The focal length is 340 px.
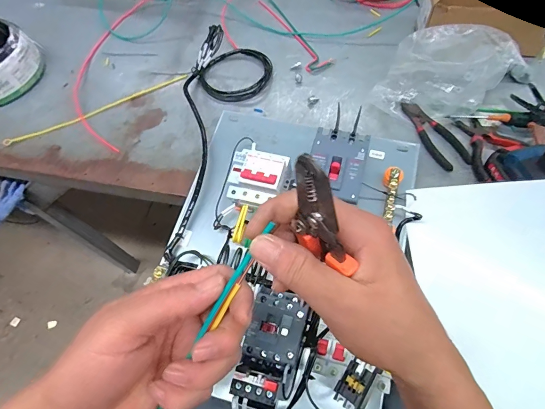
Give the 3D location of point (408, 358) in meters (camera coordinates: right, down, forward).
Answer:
(0.079, 0.089, 0.194)

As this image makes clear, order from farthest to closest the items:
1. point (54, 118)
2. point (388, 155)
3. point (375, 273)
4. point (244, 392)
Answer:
point (54, 118)
point (388, 155)
point (244, 392)
point (375, 273)

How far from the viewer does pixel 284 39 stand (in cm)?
70.9

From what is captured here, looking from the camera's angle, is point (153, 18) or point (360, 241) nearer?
point (360, 241)

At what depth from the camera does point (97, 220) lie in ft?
3.937

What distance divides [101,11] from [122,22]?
71 mm

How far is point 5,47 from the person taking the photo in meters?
0.652

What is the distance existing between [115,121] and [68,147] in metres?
0.088

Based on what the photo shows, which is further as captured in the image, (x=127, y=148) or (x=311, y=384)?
(x=127, y=148)

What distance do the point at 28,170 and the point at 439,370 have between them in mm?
667

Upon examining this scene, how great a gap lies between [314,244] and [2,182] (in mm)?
684

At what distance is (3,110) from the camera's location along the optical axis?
671 millimetres

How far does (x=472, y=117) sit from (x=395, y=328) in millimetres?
503

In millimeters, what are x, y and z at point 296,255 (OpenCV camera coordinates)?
(15, 31, 211)

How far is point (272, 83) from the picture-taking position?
2.146ft

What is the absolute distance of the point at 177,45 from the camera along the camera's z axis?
71.4cm

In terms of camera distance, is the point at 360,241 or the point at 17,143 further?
the point at 17,143

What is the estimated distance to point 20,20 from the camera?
0.821 metres

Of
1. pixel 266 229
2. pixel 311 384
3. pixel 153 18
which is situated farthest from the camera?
pixel 153 18

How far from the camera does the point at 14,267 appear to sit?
121.2 centimetres

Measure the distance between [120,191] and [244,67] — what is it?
0.332 m

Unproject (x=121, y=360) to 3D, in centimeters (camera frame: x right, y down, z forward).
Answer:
(-8.7, 9.0, 20.4)

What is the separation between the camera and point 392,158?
51.3 centimetres
